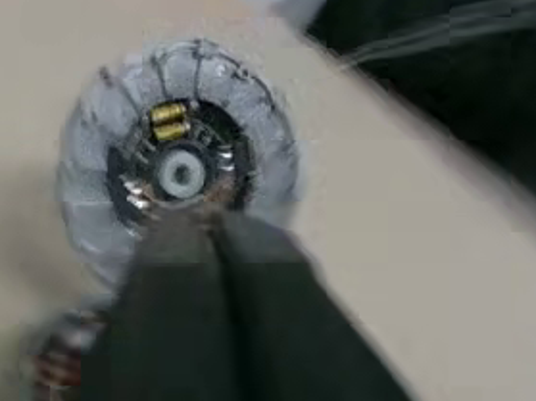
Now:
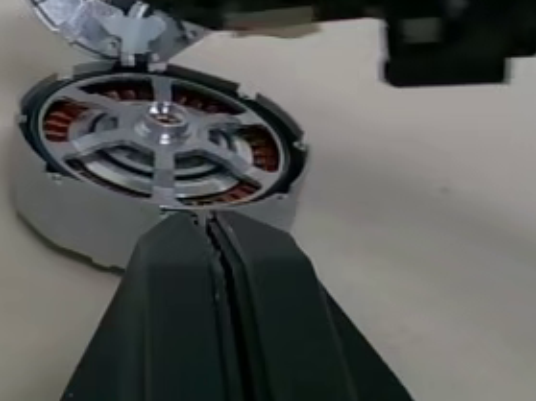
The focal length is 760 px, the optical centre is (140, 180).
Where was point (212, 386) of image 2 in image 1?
on the gripper
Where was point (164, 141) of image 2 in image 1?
out of view
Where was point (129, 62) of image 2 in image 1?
hidden
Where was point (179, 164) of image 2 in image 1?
out of view
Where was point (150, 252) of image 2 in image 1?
on the gripper
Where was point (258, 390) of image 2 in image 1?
on the gripper
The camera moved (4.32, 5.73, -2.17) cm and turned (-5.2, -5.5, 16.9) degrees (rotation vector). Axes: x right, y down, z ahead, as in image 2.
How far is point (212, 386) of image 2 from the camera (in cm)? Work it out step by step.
Same point in image 1: it moves with the camera, so can't triangulate
Depth ≈ 6.3 cm
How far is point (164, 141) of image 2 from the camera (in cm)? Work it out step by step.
Same point in image 1: out of view, so can't triangulate
Depth ≈ 23.8 cm
